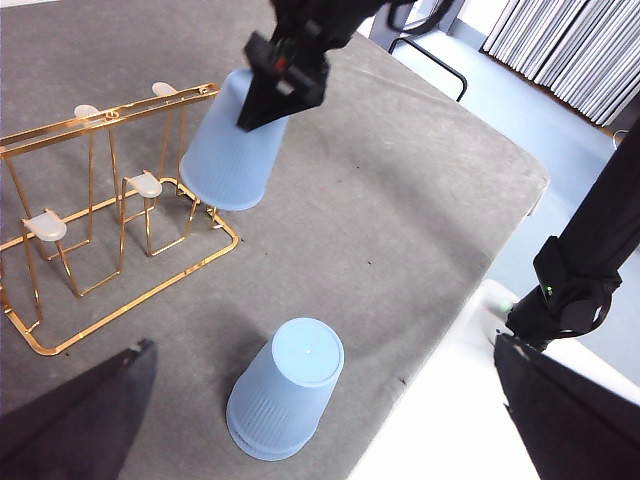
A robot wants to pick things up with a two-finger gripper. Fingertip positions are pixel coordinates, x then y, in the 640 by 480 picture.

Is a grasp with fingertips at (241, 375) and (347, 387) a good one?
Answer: Yes

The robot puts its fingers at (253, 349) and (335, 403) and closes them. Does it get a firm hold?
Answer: Yes

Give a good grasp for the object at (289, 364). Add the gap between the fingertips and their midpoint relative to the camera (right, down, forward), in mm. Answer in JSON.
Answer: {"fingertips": [[249, 348], [337, 408]], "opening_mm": 82, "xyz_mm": [-27, 107, 354]}

